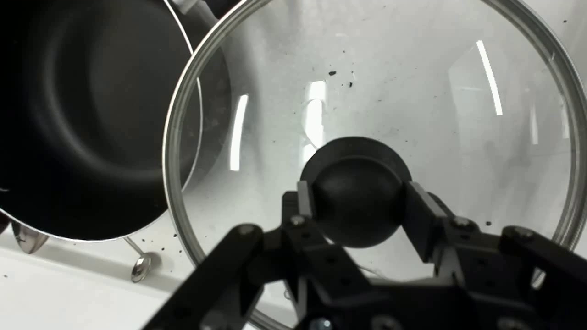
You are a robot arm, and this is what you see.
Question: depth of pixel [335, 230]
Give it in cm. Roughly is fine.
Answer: ~17 centimetres.

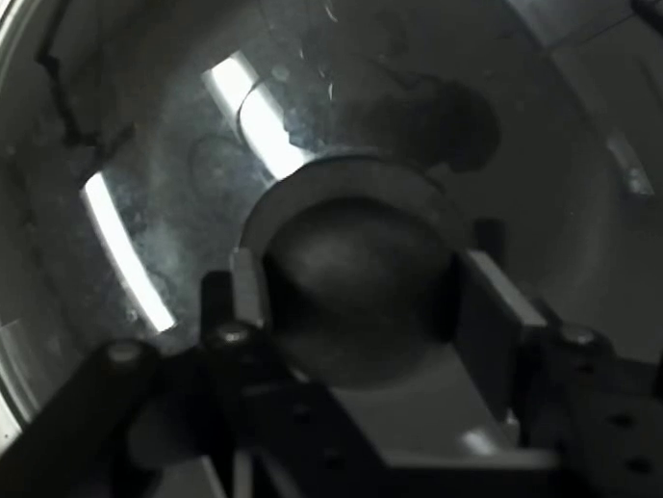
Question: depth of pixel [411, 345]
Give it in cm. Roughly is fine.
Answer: ~17 centimetres.

